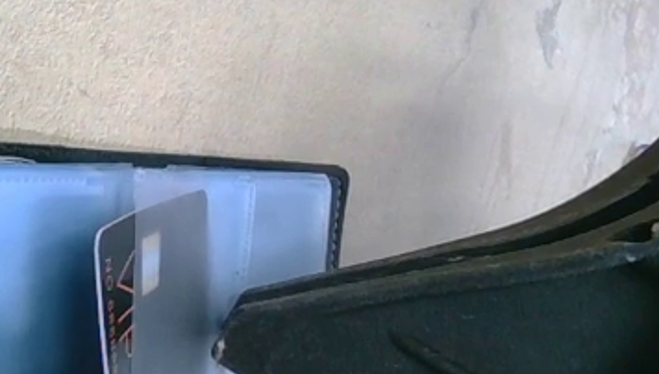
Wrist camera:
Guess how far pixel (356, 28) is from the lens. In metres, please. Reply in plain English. The camera is separated from pixel (356, 28) by 0.230 metres.
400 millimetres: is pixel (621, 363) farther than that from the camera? No.
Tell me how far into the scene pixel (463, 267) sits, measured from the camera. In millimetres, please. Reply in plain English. From the lens, pixel (463, 267) is about 158 millimetres away.
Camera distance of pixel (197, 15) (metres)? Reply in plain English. Looking through the camera, pixel (197, 15) is about 0.171 metres away.
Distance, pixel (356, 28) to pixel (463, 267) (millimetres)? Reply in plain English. A straight line from pixel (356, 28) to pixel (463, 267) would be 95 millimetres long.
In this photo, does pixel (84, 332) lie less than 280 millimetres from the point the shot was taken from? Yes.
